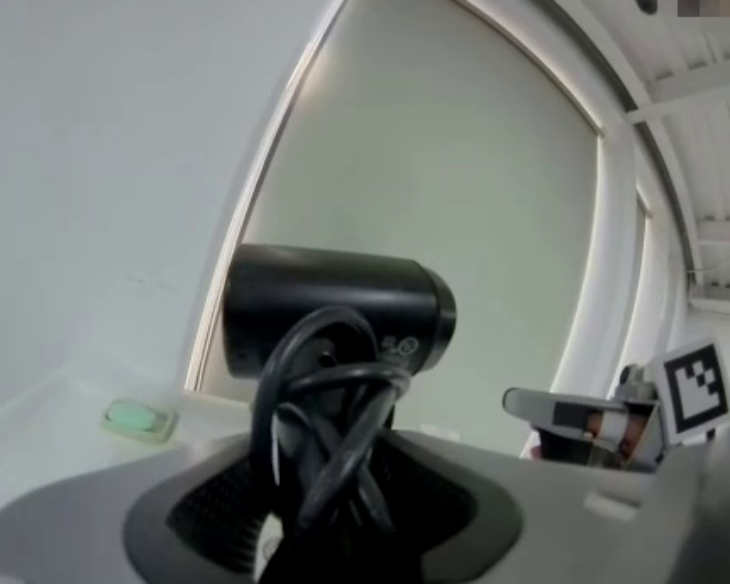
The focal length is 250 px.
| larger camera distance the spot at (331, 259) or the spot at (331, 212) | The spot at (331, 212). |
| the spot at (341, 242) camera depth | 649 millimetres. |
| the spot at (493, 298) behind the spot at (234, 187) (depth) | 448 millimetres. |
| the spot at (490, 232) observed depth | 847 millimetres. |
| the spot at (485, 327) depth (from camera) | 871 millimetres. |
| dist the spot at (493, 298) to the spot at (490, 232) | 224 millimetres. |
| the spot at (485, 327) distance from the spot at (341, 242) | 583 millimetres. |
